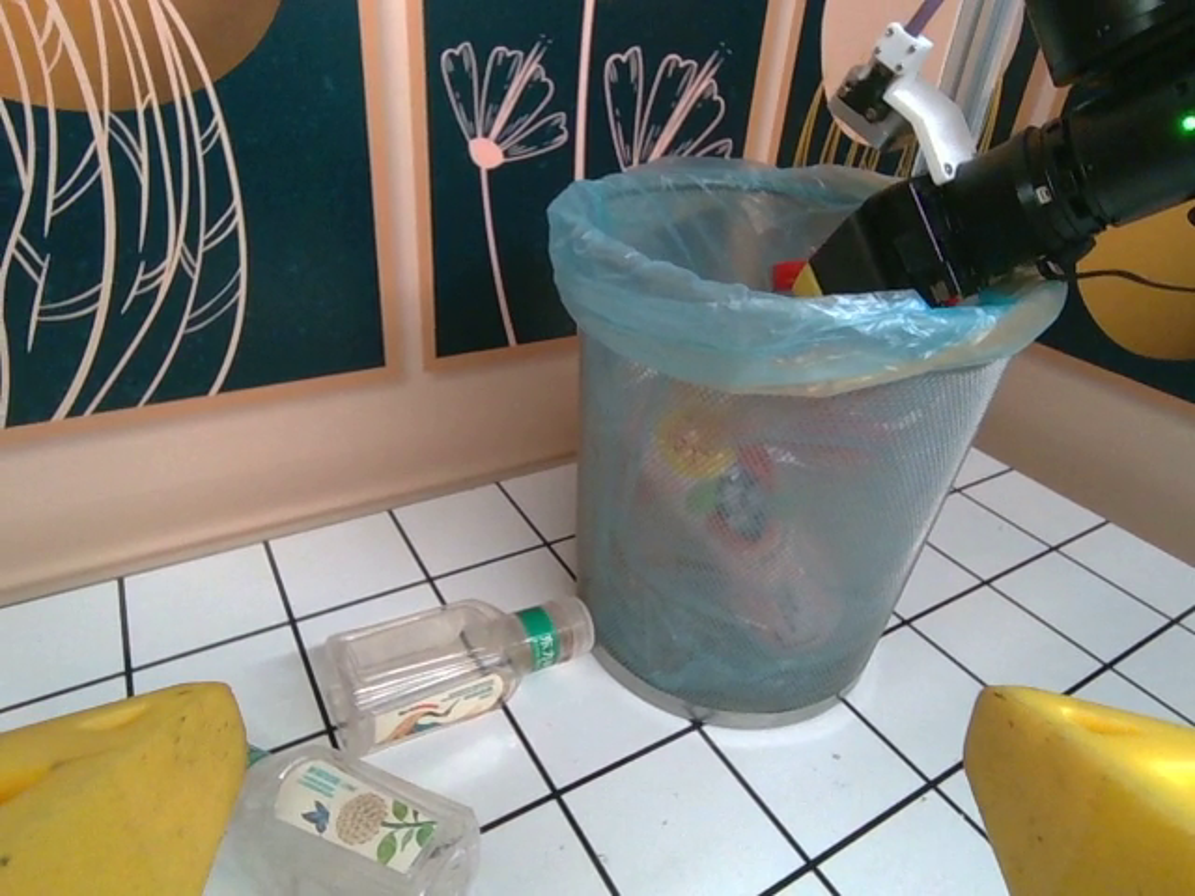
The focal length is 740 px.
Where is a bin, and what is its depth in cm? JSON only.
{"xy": [777, 439], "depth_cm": 33.7}
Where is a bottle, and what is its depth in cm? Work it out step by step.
Position in the image: (421, 672)
Opposite edges: (328, 701), (590, 619)
Size in pixels = sqrt((590 - 328)^2 + (701 - 619)^2) = 275 px
True size ≈ 16.5 cm
Depth = focal length * true size / size in pixels = 740 * 16.5 / 275 = 44.4 cm
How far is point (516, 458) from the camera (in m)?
0.72
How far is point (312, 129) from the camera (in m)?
0.50
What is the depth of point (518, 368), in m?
0.68
